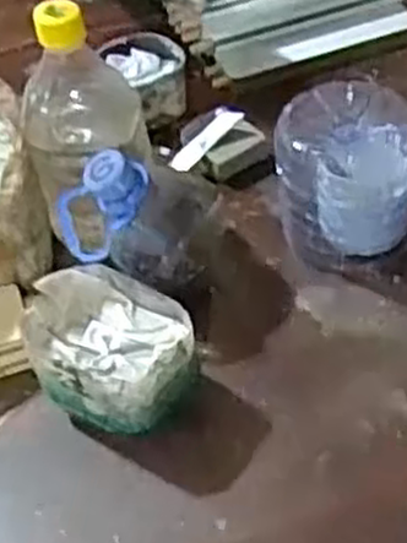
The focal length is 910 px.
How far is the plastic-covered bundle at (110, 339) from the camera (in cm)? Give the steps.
Edges: (25, 348), (196, 348)
Real span ~ 11.2 cm
Apparent span = 196 - 25 = 171 px
Distance from the camera = focal length * real span / apparent span = 910 * 11.2 / 171 = 59.6 cm
